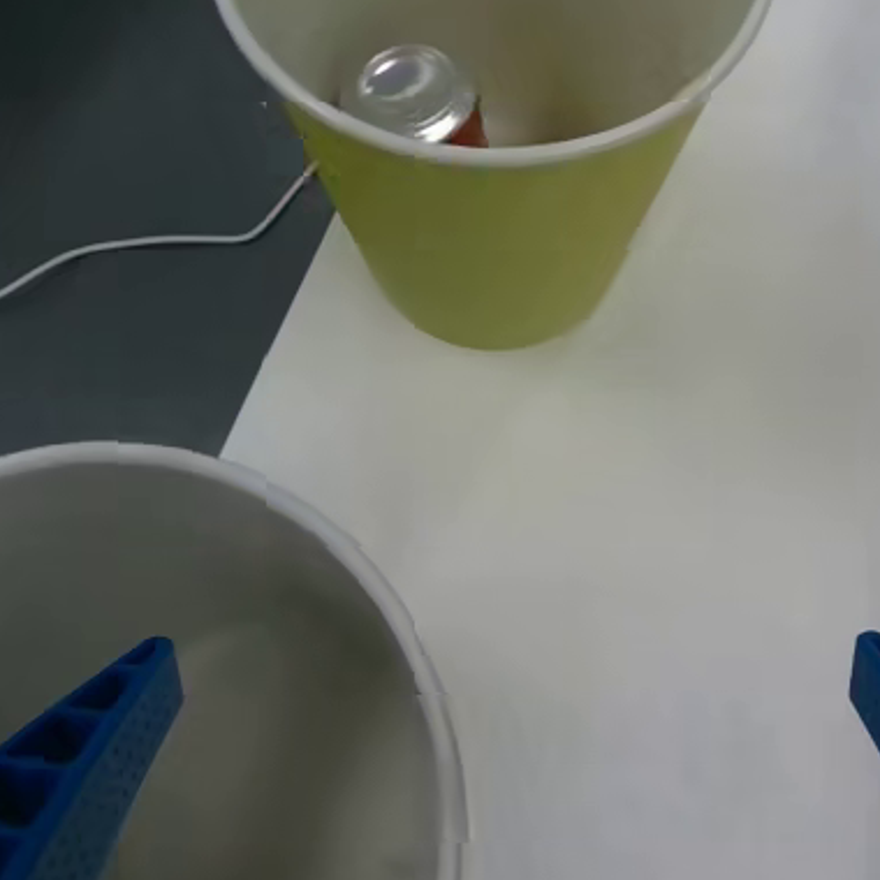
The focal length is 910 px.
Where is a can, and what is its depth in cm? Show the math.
Pixel: (415, 93)
Endpoints: (358, 74), (478, 108)
Apparent size = √((478 - 358)² + (108 - 74)²) = 125 px
Physical size ≈ 5.1 cm
Distance = focal length · physical size / apparent size = 910 · 5.1 / 125 = 37.1 cm
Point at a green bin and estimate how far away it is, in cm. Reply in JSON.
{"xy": [515, 248], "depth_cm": 37.5}
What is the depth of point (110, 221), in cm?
142.8
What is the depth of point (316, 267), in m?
0.546
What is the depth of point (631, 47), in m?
0.458
